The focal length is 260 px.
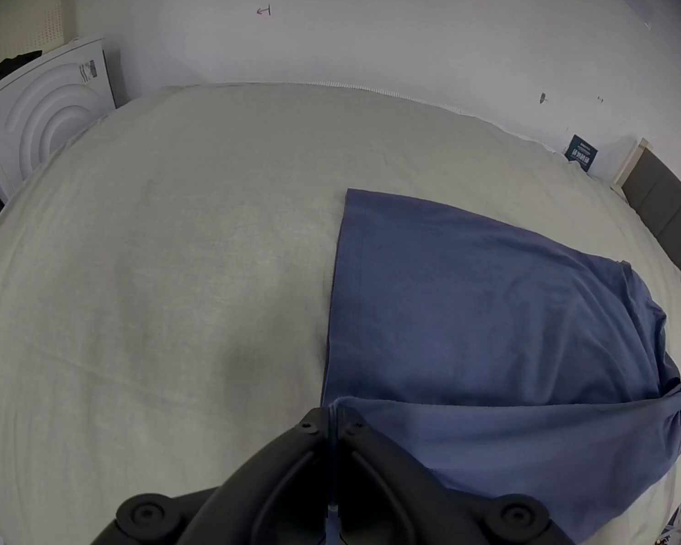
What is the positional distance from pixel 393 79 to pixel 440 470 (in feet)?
3.160

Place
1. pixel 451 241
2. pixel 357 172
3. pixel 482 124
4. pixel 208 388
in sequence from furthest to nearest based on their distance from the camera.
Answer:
pixel 482 124, pixel 357 172, pixel 451 241, pixel 208 388

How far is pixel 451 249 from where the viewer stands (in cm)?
23.1

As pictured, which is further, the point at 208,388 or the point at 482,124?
the point at 482,124

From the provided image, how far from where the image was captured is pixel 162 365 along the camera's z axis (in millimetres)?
140

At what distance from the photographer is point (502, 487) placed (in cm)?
11.3

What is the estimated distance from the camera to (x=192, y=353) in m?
0.149

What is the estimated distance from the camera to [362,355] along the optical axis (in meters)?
0.162

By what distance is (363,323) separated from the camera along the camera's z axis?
0.175 m

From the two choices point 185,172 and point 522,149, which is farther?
point 522,149

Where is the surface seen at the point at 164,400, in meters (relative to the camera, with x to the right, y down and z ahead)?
(-0.112, 0.079, 0.127)

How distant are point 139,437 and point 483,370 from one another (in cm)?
24.2

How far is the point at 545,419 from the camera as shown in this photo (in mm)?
137

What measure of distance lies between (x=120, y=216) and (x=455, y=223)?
36.7cm

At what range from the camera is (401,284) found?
0.198 m

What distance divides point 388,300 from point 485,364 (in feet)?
0.291

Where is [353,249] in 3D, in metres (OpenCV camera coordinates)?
(0.010, -0.019, 0.216)

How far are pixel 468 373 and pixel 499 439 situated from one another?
0.055 meters

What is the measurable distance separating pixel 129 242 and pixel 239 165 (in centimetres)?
15.5

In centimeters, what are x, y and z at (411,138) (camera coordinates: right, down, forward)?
(12.1, -23.1, 39.9)

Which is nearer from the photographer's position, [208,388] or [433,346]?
[208,388]

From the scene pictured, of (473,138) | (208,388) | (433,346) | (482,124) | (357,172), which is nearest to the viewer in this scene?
(208,388)

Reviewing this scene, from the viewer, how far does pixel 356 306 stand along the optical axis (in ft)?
0.598
